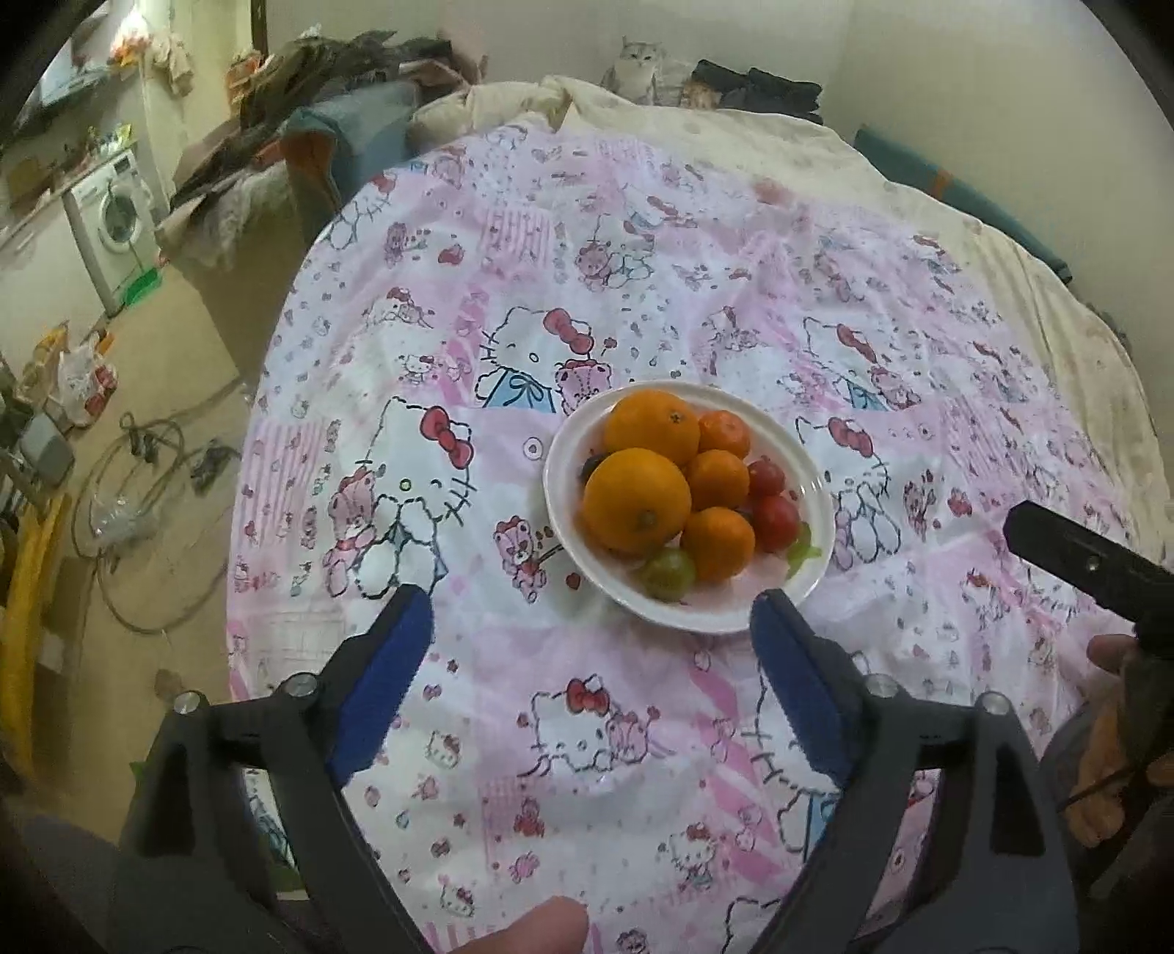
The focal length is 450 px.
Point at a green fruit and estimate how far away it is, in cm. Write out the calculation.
Location: (666, 577)
Endpoints: (648, 595), (688, 555)
Size in pixels = sqrt((688 - 648)^2 + (595 - 555)^2) = 57 px
Physical size ≈ 3.2 cm
Distance = focal length * physical size / size in pixels = 450 * 3.2 / 57 = 25.3 cm
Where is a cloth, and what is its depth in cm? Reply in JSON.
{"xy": [519, 273], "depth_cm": 42.9}
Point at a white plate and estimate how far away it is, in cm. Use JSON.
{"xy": [719, 607], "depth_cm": 24.6}
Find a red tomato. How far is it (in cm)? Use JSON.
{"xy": [776, 521], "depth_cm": 27.3}
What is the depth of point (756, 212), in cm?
52.8
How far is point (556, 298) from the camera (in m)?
0.41
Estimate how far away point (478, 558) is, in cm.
24.5
